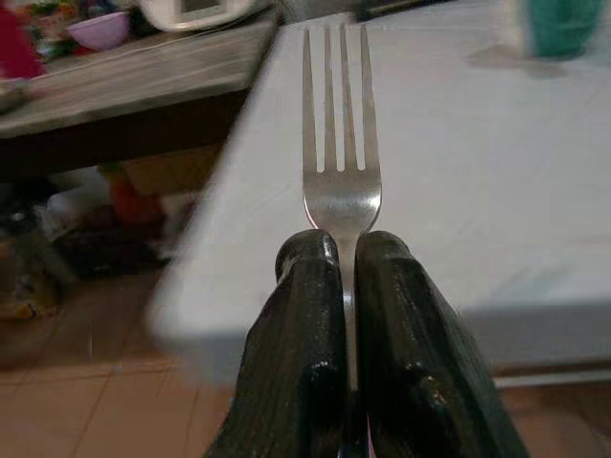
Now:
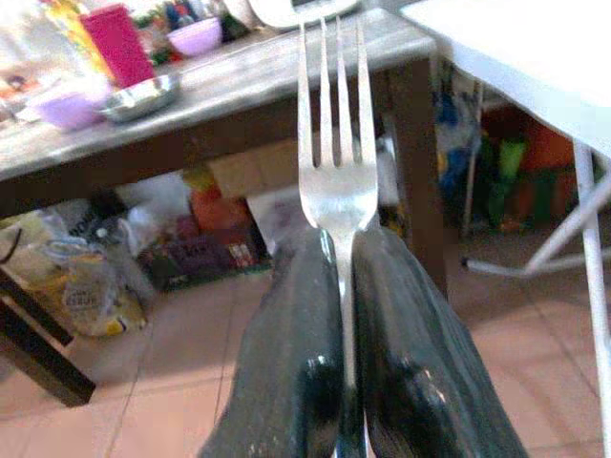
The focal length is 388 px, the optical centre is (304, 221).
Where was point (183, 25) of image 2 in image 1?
[92, 16]
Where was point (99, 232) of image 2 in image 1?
[16, 216]
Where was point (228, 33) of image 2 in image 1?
[140, 29]
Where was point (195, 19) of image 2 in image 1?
[108, 10]
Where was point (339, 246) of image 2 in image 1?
moved
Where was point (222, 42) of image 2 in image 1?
[132, 38]
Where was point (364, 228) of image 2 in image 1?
moved
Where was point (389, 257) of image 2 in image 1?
on the gripper
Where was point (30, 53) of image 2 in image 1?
out of view
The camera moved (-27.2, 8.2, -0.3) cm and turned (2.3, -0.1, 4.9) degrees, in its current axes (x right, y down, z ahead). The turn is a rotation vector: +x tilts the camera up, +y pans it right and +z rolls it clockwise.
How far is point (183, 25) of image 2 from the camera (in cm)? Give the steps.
Match in image 1: (92, 16)
Lens distortion: small
With the camera's turn undone = (92, 16) rotated by (-2.3, 0.1, -4.9) degrees = (81, 54)
Disparity in x = 81 − 183 = -102 px
Pixels from centre = 81 − 304 = -223 px
Depth = (focal length × move right − pixels from centre × move ahead) / disparity = (388 × (-27.2) − (-223) × (-0.3)) / (-102) = (-10553.6 − 66.9) / (-102) = -10620.5 / (-102) = 104.1 cm
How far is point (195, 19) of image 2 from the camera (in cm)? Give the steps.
Match in image 1: (108, 10)
Lens distortion: small
With the camera's turn undone = (108, 10) rotated by (-2.3, 0.1, -4.9) degrees = (96, 47)
Disparity in x = 96 − 195 = -99 px
Pixels from centre = 96 − 304 = -208 px
Depth = (focal length × move right − pixels from centre × move ahead) / disparity = (388 × (-27.2) − (-208) × (-0.3)) / (-99) = (-10553.6 − 62.4) / (-99) = -10616 / (-99) = 107.2 cm
